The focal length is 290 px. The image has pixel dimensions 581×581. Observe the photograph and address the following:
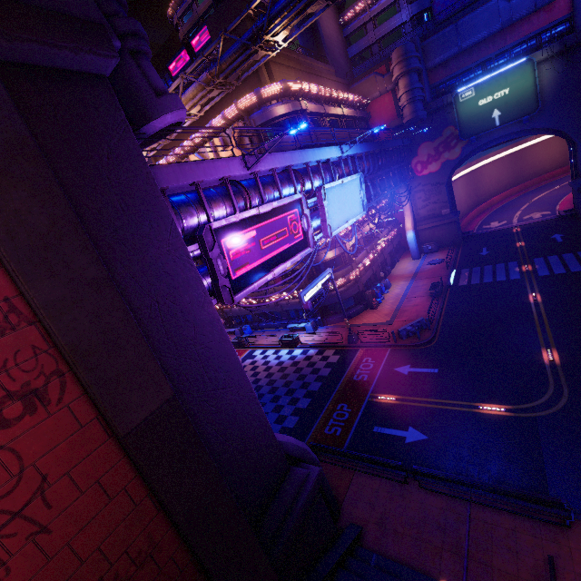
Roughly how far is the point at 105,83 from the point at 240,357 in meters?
28.5

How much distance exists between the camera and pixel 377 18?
43656 mm

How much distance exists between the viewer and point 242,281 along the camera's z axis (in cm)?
1159

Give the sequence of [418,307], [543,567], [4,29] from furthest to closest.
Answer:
[418,307], [543,567], [4,29]

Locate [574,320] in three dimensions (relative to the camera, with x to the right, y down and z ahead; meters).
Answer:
(18.80, 1.96, 19.25)

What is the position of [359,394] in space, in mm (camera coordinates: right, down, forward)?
(4730, 7173, 20047)

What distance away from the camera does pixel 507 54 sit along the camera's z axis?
1302 inches

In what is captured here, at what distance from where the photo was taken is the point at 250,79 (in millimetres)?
28266

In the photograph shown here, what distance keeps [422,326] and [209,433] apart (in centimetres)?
2085

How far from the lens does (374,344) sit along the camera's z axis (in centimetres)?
2484

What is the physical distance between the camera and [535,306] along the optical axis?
870 inches

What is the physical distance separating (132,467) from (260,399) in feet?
61.2

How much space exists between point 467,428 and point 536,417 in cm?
312

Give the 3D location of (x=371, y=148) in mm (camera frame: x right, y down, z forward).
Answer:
(7198, -12586, 25734)

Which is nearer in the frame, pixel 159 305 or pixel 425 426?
pixel 159 305

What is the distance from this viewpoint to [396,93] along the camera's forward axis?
39.5 m

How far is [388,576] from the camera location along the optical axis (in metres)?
9.97

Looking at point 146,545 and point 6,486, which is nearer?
point 6,486

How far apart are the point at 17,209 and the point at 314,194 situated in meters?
16.1

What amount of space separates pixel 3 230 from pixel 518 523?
55.2 feet

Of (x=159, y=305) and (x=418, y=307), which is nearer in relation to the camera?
(x=159, y=305)

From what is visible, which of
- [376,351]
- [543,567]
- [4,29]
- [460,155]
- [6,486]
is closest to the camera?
[6,486]

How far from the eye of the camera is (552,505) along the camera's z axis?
32.4ft
